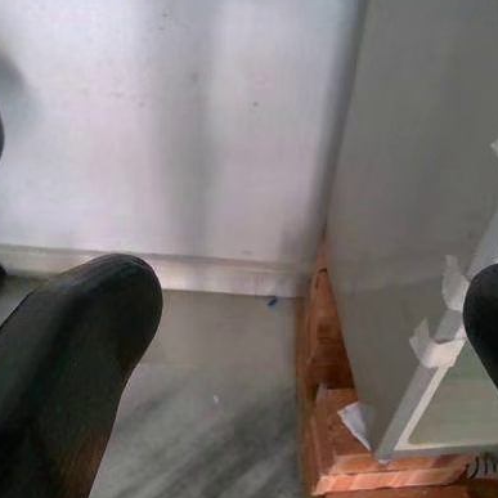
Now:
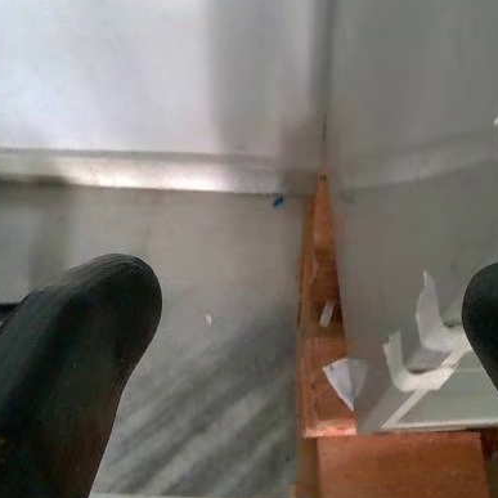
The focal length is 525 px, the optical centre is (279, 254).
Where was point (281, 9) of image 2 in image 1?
[295, 143]
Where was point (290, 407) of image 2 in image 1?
[293, 476]
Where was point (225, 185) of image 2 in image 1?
[228, 287]
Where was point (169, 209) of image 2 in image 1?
[177, 306]
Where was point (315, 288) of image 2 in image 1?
[312, 369]
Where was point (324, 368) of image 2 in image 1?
[339, 412]
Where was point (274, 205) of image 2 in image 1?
[269, 305]
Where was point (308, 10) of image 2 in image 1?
[314, 145]
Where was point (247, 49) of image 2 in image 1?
[265, 171]
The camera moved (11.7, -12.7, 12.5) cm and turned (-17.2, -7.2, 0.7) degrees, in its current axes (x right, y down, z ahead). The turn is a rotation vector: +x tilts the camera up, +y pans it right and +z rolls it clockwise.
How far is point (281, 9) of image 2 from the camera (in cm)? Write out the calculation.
In image 1: (295, 143)
Lens distortion: small
Corrected for the turn = (295, 143) rotated by (17.2, 7.2, -0.7) degrees = (366, -42)
Shift in x = 366 - 281 = 85 px
Pixels from centre = 366 - 279 = 87 px
Depth = (focal length * move right - pixels from centre * move ahead) / shift = (525 * 11.7 - 87 * 12.5) / 85 = (6142.5 - 1087.5) / 85 = 5055 / 85 = 59.5 cm
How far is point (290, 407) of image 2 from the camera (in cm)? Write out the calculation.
In image 1: (293, 476)
Lens distortion: small
Corrected for the turn = (293, 476) rotated by (17.2, 7.2, -0.7) degrees = (358, 307)
Shift in y = 307 - 407 = -100 px
Pixels from centre = 307 - 254 = 53 px
Depth = (focal length * move down - pixels from centre * move ahead) / shift = (525 * (-12.7) - 53 * 12.5) / (-100) = (-6667.5 - 662.5) / (-100) = -7330 / (-100) = 73.3 cm
